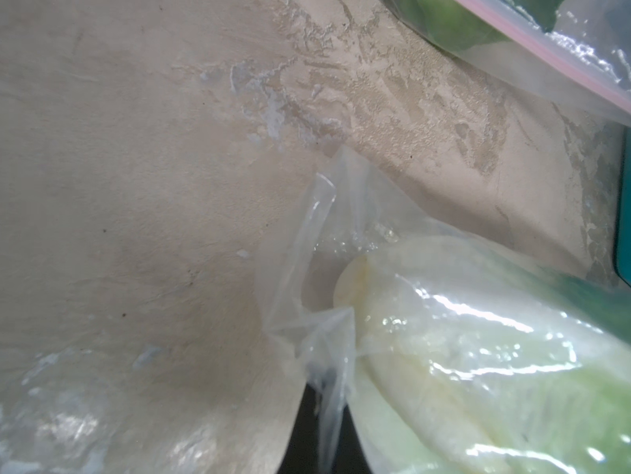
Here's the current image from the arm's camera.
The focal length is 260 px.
Not the pixel distance, the real one: how far is the spot at pixel (117, 179) from the spot at pixel (96, 308)? Answer in a sentence. Measured in 3D, the distance from the spot at pixel (117, 179) to the spot at pixel (96, 308) is 4.7 cm.
Which lies at the greater depth: the spot at pixel (480, 217) or the spot at pixel (117, 179)? Answer in a sentence. When the spot at pixel (480, 217) and the spot at pixel (117, 179) are compared by camera distance, the farther is the spot at pixel (480, 217).
distance from camera to the spot at pixel (363, 74)? Answer in a sentence. The z-distance from the camera to the spot at pixel (363, 74) is 15.9 cm.
Of the spot at pixel (133, 264) and the spot at pixel (376, 143), which has the smaller depth? Answer in a sentence. Of the spot at pixel (133, 264) and the spot at pixel (376, 143), the shallower in depth is the spot at pixel (133, 264).
Could you check if the spot at pixel (50, 321) is closer to the camera than 5 cm? Return a boolean. false
